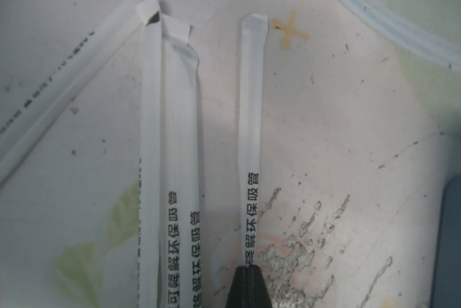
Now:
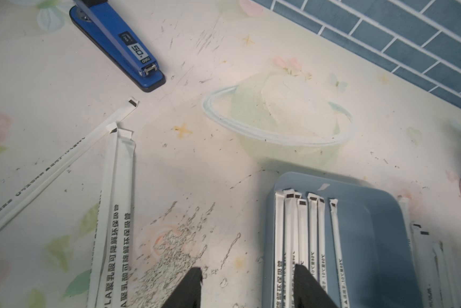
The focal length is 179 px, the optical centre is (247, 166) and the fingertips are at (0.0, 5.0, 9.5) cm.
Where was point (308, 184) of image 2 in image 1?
out of view
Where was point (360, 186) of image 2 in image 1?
out of view
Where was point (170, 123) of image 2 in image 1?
[264, 11]
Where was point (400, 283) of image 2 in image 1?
out of view
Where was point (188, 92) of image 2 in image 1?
out of view
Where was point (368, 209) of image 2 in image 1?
out of view
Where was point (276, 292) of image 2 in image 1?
out of view
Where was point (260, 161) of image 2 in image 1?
[437, 113]
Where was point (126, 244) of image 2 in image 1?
[197, 274]
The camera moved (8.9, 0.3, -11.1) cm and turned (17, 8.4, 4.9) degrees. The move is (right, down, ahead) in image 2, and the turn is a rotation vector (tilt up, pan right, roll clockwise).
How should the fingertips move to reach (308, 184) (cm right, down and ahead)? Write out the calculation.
Match in image 1: out of view, so can't triangulate
Depth ≈ 23.7 cm
Right of the camera = (x - centre x) * depth / focal length = (308 - 247) * 23.7 / 179 = 8.1 cm
Down from the camera = (y - centre y) * depth / focal length = (184 - 166) * 23.7 / 179 = 2.4 cm
Offset = (right, down, depth) - fingertips = (8.1, 2.4, 23.7) - (0.0, 5.0, 9.5) = (8.1, -2.6, 14.2) cm
If I closed now, would that point be between the fingertips? no
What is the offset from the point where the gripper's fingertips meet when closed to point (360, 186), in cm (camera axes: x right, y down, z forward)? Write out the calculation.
Match in image 1: out of view, so can't triangulate
Depth ≈ 23.8 cm
Right of the camera ≈ 15.1 cm
Down from the camera ≈ 2.4 cm
Offset = (right, down, depth) - fingertips = (15.1, 2.4, 23.8) - (0.0, 5.0, 9.5) = (15.1, -2.6, 14.3) cm
If I closed now, would that point be between the fingertips? no
